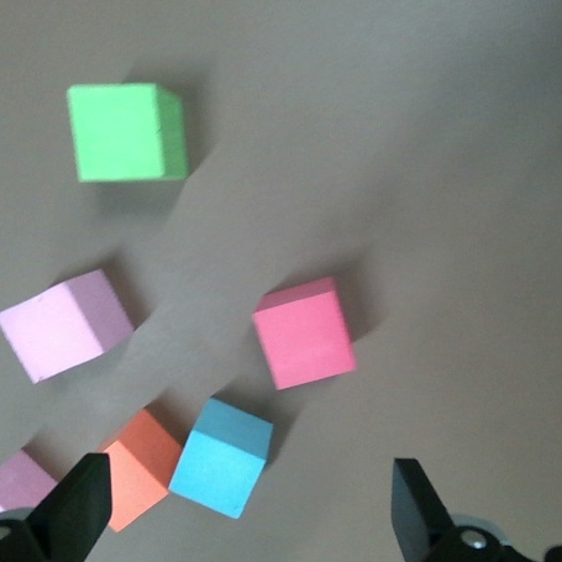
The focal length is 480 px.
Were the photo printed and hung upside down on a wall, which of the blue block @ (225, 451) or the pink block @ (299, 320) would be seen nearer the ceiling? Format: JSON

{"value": "the blue block"}

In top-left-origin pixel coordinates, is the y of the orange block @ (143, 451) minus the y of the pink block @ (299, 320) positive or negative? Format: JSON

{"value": "positive"}

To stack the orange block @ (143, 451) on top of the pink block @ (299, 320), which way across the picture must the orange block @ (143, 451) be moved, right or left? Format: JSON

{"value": "right"}

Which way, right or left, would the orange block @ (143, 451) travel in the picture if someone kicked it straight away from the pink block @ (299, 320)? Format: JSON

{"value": "left"}

